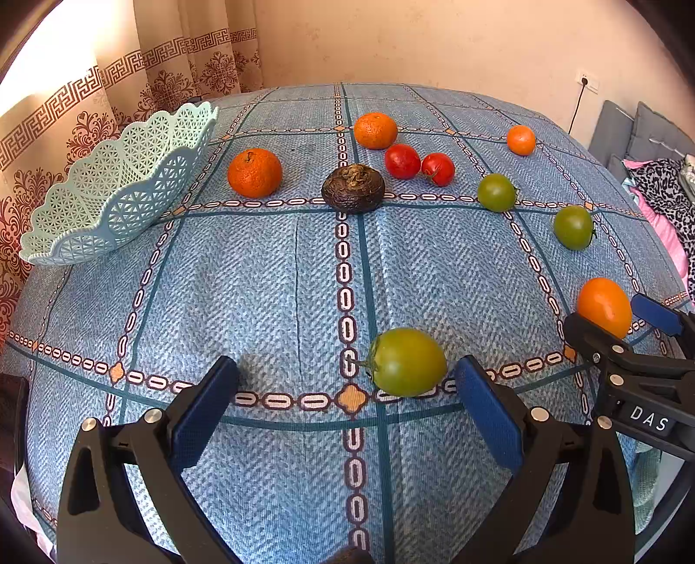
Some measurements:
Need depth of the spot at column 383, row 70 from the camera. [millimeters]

It's roughly 812 millimeters from the lens.

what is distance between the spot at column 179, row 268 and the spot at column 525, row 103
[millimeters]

My estimate is 1422 millimeters.

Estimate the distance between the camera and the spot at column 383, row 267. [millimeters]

Its depth is about 145 millimeters.

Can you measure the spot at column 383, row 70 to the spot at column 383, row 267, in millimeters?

Roughly 1090 millimeters.

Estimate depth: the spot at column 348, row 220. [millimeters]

The spot at column 348, row 220 sits about 166 millimeters away.

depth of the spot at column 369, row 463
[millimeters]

Its depth is about 88 millimeters.

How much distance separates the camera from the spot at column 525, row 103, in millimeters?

Estimated at 809 millimeters.

